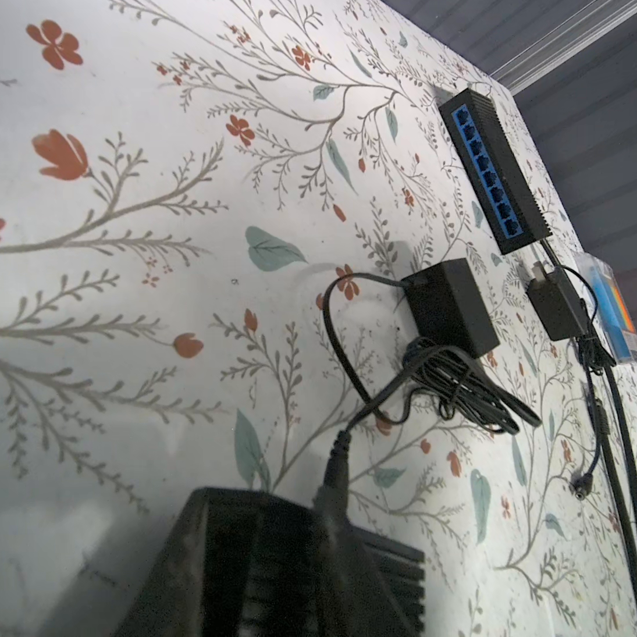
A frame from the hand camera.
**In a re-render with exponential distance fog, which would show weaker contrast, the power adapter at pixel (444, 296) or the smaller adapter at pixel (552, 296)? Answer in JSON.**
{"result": "the smaller adapter"}

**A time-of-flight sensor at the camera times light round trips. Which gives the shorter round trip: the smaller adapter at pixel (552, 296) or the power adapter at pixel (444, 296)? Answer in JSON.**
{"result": "the power adapter"}

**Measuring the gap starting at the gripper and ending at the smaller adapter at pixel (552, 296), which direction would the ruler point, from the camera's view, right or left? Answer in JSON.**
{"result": "right"}

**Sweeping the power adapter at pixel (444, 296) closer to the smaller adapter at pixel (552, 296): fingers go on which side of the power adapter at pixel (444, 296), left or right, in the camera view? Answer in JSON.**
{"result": "left"}

